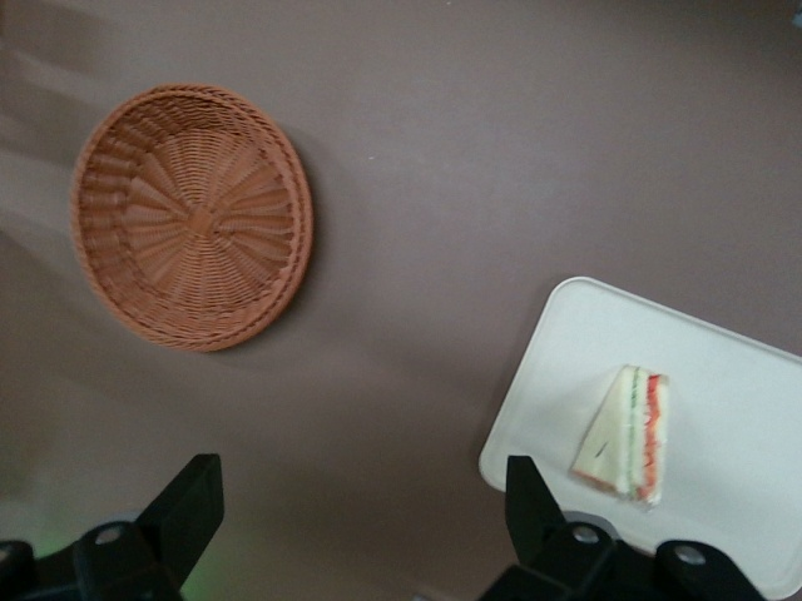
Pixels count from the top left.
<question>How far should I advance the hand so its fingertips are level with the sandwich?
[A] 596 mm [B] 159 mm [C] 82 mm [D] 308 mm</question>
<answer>D</answer>
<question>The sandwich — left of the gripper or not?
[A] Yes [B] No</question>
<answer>B</answer>
